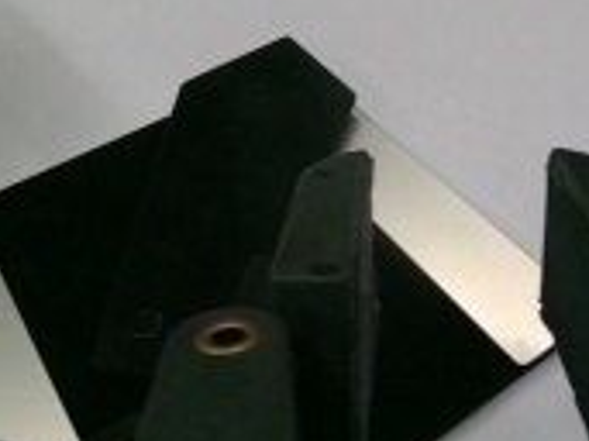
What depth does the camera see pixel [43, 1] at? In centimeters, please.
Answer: approx. 35.6 centimeters
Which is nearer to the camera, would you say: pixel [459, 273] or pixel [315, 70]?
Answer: pixel [459, 273]
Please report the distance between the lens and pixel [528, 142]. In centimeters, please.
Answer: approx. 25.8 centimeters
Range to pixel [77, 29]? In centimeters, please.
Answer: approx. 33.8 centimeters
